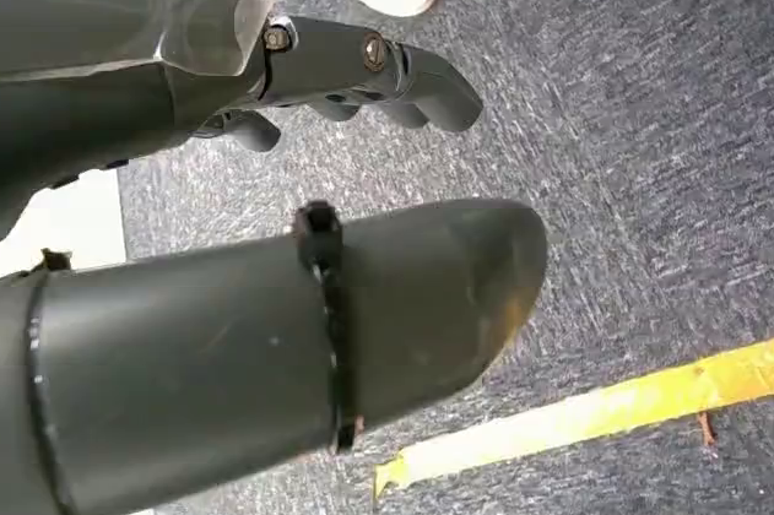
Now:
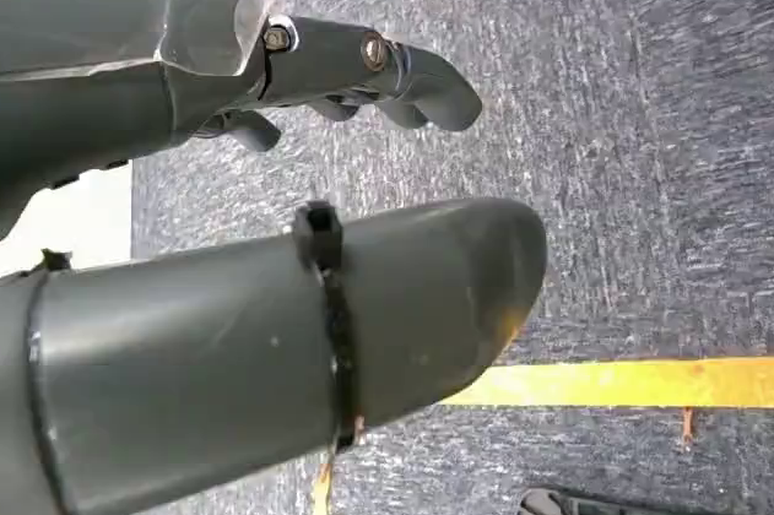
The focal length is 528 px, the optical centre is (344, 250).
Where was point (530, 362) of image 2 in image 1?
[540, 404]
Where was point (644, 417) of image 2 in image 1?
[663, 433]
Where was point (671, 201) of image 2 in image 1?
[625, 219]
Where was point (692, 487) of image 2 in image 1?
[732, 495]
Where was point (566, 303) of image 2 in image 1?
[558, 337]
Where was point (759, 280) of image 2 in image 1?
[725, 271]
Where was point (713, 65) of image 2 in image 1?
[623, 95]
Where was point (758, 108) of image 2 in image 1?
[672, 121]
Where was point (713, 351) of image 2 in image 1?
[706, 350]
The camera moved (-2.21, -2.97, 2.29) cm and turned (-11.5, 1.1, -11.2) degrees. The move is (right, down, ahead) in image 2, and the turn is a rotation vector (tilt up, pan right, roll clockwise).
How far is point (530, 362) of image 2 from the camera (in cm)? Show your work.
In image 1: (540, 404)
Lens distortion: small
With the camera's turn undone = (540, 404) rotated by (11.5, -1.1, 11.2) degrees = (499, 326)
Parallax in y = 326 − 362 = -36 px
Pixels from centre = 326 − 250 = 76 px
Depth = (focal length × move down − pixels from centre × move ahead) ÷ parallax = (528 × (-2.97) − 76 × 2.29) ÷ (-36) = (-1568.16 − 174.04) ÷ (-36) = -1742.2 ÷ (-36) = 48.4 cm
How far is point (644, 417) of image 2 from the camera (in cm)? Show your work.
In image 1: (663, 433)
Lens distortion: small
With the camera's turn undone = (663, 433) rotated by (11.5, -1.1, 11.2) degrees = (603, 373)
Parallax in y = 373 − 417 = -44 px
Pixels from centre = 373 − 250 = 123 px
Depth = (focal length × move down − pixels from centre × move ahead) ÷ parallax = (528 × (-2.97) − 123 × 2.29) ÷ (-44) = (-1568.16 − 281.67) ÷ (-44) = -1849.83 ÷ (-44) = 42.0 cm
